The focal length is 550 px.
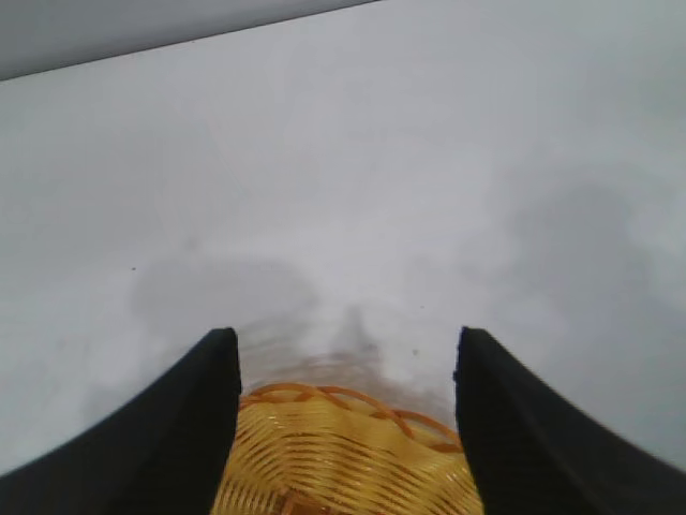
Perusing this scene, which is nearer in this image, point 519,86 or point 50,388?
point 50,388

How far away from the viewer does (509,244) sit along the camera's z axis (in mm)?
290

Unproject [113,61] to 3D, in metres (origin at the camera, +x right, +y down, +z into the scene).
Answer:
(-0.127, -0.098, 0.300)

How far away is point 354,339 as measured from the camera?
0.28 meters

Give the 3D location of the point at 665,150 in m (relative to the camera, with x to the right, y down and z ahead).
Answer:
(0.174, -0.051, 0.308)

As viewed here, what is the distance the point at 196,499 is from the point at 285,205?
203 millimetres

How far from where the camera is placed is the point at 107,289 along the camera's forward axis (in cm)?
27.3

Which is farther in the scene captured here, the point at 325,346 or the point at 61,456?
the point at 325,346

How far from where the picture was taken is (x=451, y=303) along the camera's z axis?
0.28m

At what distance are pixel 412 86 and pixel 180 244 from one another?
0.493 feet

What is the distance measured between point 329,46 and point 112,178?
5.37 inches

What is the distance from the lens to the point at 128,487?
66 millimetres

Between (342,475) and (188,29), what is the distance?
0.809 ft

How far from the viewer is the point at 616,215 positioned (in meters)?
0.30

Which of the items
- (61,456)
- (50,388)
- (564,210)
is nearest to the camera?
(61,456)

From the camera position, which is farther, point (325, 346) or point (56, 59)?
point (56, 59)

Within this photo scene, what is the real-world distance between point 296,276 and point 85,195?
11.5 cm

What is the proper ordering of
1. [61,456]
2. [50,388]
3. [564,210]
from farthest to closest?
[564,210]
[50,388]
[61,456]

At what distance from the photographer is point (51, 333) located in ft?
0.88

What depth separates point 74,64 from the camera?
1.019 ft

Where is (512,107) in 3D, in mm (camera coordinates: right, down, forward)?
(90, -75, 307)

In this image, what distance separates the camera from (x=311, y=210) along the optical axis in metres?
0.29

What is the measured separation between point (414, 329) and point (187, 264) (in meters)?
0.12
